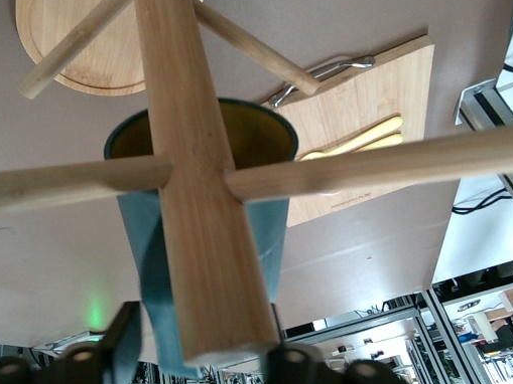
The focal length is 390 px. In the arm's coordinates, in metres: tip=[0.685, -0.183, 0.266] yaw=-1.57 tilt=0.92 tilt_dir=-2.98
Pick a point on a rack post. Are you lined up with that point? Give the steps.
Rack post: pixel (189, 166)
Where the gripper would land if lowered vertically: (198, 337)
Offset right in the picture ≈ 0.009 m (measured in the arm's xy plane; from this camera angle, the point appears left of the landing spot)
Offset up in the picture ≈ 0.083 m
Picture right, in the arm's axes = (cos(yaw), sin(yaw)) = (cos(-1.57), sin(-1.57)) = (0.001, -1.000)
Picture up, in the arm's axes = (-sin(yaw), cos(yaw)) = (1.000, 0.001)
Move = offset right × picture right + offset up × picture up = 0.009 × (0.001, -1.000) + 0.083 × (1.000, 0.001) = (0.083, -0.009) m
New position = tip + move = (0.685, -0.183) + (0.083, -0.009) = (0.768, -0.192) m
Length of the move = √(0.083² + (-0.009)²) = 0.083 m
Lined up (within 0.02 m)? 0.083 ≥ 0.02, so no
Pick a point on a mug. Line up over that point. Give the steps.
Mug: pixel (262, 139)
Where the gripper would land if lowered vertically: (198, 337)
Offset right in the picture ≈ 0.042 m
Offset up in the picture ≈ 0.049 m
Picture right, in the arm's axes = (cos(yaw), sin(yaw)) = (cos(-1.57), sin(-1.57)) = (0.001, -1.000)
Picture up, in the arm's axes = (-sin(yaw), cos(yaw)) = (1.000, 0.001)
Move = offset right × picture right + offset up × picture up = 0.042 × (0.001, -1.000) + 0.049 × (1.000, 0.001) = (0.049, -0.042) m
New position = tip + move = (0.685, -0.183) + (0.049, -0.042) = (0.734, -0.225) m
Length of the move = √(0.049² + (-0.042)²) = 0.065 m
Lined up before moving (within 0.02 m)? 0.065 ≥ 0.02, so no
